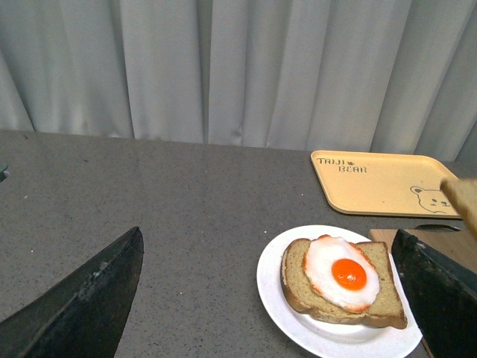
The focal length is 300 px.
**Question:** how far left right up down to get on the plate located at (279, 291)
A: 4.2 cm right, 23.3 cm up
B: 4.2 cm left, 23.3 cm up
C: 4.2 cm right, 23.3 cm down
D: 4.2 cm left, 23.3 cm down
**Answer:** C

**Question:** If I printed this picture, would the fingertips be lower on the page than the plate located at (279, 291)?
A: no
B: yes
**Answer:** A

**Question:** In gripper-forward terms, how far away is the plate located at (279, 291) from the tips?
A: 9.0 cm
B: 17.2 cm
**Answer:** B

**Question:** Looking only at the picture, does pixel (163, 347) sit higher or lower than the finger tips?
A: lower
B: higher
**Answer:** A

